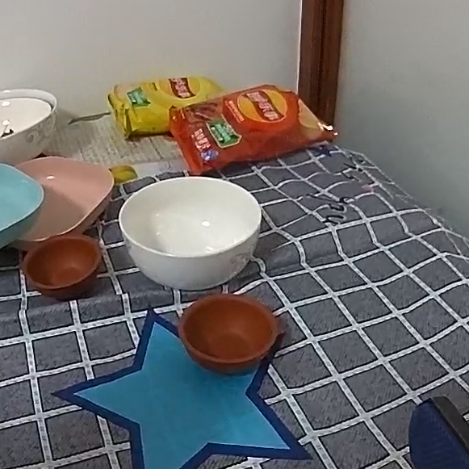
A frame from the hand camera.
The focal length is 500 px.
The way the blue felt star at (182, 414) must go, vertically in the frame, to land at the plain white ceramic bowl at (190, 232) is up.
In this photo, the way the small brown round bowl at (60, 269) must go, left or right, to reach the plain white ceramic bowl at (190, 232) is right.
Moving the small brown round bowl at (60, 269) over to the blue felt star requires a horizontal shift in the frame to the right.
Sliding the blue felt star over to the small brown round bowl at (60, 269) would move it in the image in this vertical direction: up.
